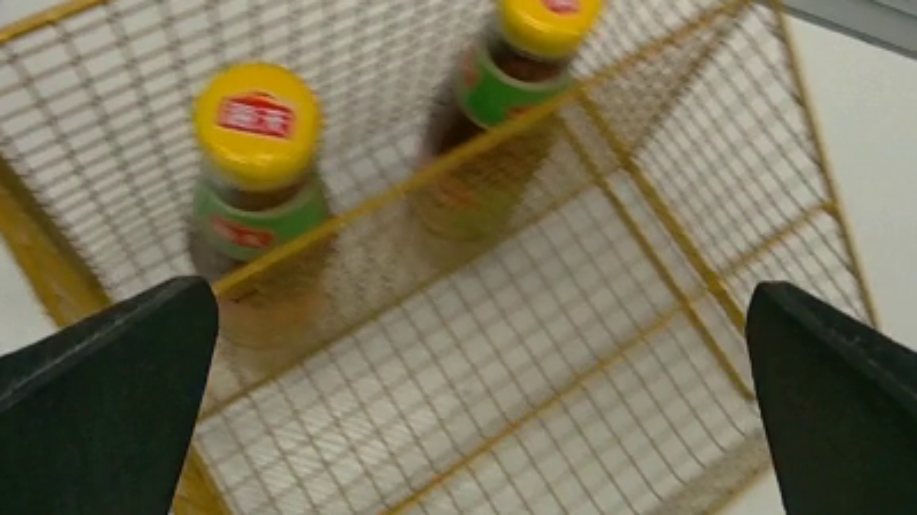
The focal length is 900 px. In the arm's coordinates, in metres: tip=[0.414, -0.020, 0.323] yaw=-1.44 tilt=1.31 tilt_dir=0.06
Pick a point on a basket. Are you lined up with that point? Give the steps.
Basket: pixel (495, 426)
Where the gripper would land, going straight down: (341, 483)
Offset right in the picture ~ 0.074 m
Offset up in the picture ~ 0.031 m
Picture right, in the arm's axes = (cos(yaw), sin(yaw)) = (cos(-1.44), sin(-1.44)) = (0.130, -0.991)
Picture up, in the arm's axes = (-sin(yaw), cos(yaw)) = (0.991, 0.130)
Move = offset right * picture right + offset up * picture up = 0.074 * (0.130, -0.991) + 0.031 * (0.991, 0.130) = (0.040, -0.069) m
Goal = tip + move = (0.414, -0.020) + (0.040, -0.069) = (0.454, -0.089) m
Length of the move = sqrt(0.040**2 + (-0.069)**2) = 0.080 m
Lined up (within 0.02 m)? 0.080 >= 0.02, so no
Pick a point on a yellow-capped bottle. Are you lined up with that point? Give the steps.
Yellow-capped bottle: pixel (515, 65)
Where the gripper would land, going straight down: (341, 483)
Offset right in the picture ~ 0.035 m
Offset up in the picture ~ 0.117 m
Picture right, in the arm's axes = (cos(yaw), sin(yaw)) = (cos(-1.44), sin(-1.44)) = (0.130, -0.991)
Picture up, in the arm's axes = (-sin(yaw), cos(yaw)) = (0.991, 0.130)
Move = offset right * picture right + offset up * picture up = 0.035 * (0.130, -0.991) + 0.117 * (0.991, 0.130) = (0.120, -0.019) m
Goal = tip + move = (0.414, -0.020) + (0.120, -0.019) = (0.534, -0.039) m
Length of the move = sqrt(0.120**2 + (-0.019)**2) = 0.121 m
Lined up (within 0.02 m)? 0.121 >= 0.02, so no
